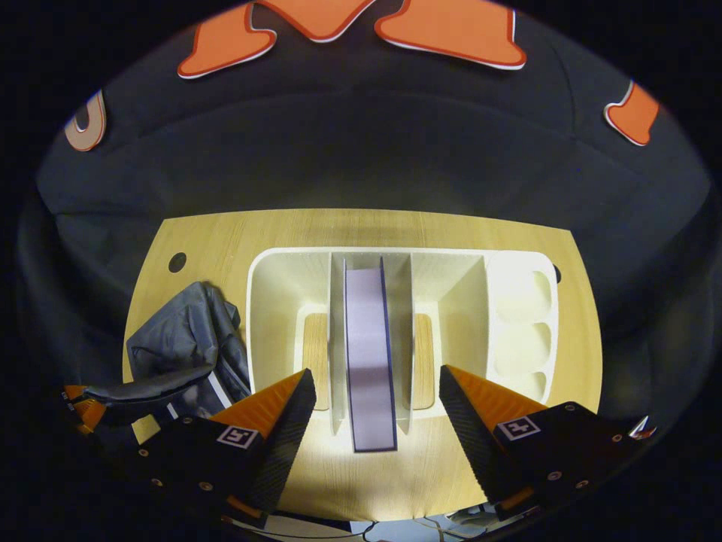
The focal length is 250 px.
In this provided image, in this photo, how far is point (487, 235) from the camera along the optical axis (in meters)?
0.467

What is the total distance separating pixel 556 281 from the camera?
22.6 centimetres

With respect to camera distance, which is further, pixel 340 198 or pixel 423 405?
pixel 340 198

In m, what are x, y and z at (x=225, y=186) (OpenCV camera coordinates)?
(-0.254, -0.180, 0.374)

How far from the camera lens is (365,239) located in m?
0.466

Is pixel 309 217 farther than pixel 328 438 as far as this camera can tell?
Yes

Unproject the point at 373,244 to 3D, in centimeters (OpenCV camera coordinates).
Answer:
(2.4, -5.8, 46.1)

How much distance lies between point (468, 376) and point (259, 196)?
463mm

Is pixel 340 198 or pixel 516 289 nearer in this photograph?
pixel 516 289

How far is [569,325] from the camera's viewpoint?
37.3 centimetres

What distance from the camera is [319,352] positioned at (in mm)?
371

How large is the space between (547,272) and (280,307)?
0.355 m

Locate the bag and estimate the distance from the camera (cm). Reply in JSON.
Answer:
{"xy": [185, 338], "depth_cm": 31.5}

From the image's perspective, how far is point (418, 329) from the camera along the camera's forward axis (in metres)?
0.384

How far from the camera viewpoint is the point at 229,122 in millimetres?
219

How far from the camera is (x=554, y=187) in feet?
1.047

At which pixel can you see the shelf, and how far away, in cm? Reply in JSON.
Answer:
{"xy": [275, 301], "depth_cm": 30.5}

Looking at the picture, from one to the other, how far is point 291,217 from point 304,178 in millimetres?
140

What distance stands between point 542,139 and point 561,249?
37.7 cm
